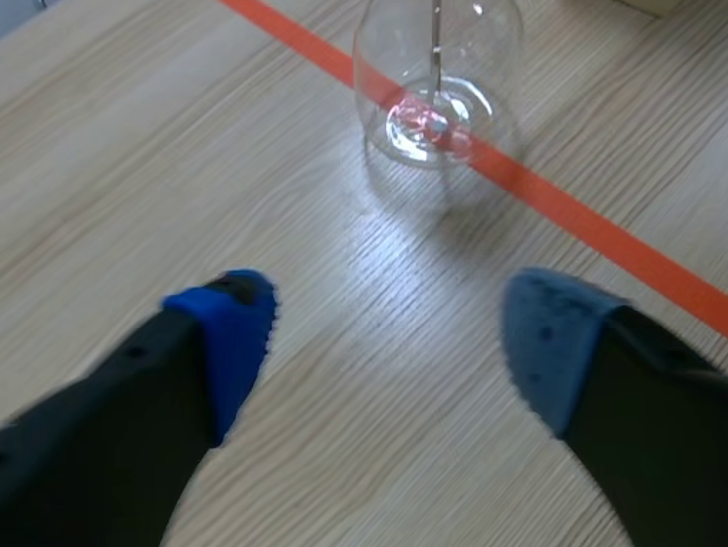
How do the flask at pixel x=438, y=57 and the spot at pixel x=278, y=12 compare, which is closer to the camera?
The flask at pixel x=438, y=57 is closer to the camera.

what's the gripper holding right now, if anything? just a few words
nothing, it's empty

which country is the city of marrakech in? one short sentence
marrakech is in morocco.

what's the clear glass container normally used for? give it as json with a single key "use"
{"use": "holding liquids"}

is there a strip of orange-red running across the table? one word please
yes

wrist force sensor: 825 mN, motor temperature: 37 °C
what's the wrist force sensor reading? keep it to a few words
825 mN

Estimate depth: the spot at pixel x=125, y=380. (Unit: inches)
About 3 inches.

